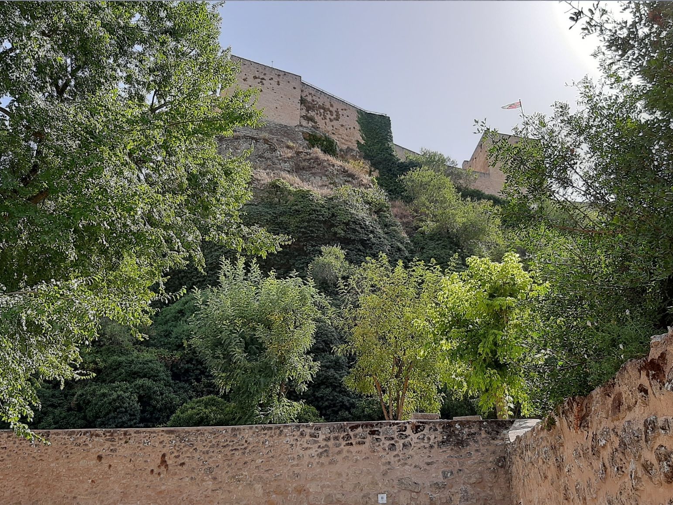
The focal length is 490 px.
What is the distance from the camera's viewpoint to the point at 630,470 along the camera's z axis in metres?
2.75

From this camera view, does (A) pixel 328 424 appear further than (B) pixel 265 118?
No

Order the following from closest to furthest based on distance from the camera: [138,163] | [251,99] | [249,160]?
[138,163] < [249,160] < [251,99]

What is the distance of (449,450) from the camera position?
7.30 metres

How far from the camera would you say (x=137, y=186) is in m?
6.11

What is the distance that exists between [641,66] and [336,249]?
51.0ft

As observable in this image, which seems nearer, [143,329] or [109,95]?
[109,95]

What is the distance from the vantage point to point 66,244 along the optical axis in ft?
18.6

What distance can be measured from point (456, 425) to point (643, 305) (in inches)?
201

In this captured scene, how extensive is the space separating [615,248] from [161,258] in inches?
251

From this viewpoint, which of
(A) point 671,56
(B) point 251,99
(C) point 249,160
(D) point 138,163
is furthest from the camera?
(B) point 251,99

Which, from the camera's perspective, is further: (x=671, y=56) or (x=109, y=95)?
(x=109, y=95)

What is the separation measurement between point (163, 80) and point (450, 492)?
738 centimetres

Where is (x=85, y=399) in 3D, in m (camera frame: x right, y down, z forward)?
(-6.21, 3.65, 12.41)

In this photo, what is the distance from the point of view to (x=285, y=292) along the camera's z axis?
11.4 m

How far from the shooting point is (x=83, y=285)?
5769 mm

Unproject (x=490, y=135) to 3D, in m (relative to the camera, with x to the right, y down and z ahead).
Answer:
(1.25, -0.95, 3.97)

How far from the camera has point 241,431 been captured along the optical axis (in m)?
7.87

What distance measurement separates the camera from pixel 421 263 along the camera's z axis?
12.6m

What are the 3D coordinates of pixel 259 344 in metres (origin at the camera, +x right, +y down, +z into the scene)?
(-1.68, 2.02, 10.91)

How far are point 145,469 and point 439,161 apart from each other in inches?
1092

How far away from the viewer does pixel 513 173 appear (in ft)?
12.1

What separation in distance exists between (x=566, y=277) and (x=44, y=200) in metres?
5.94
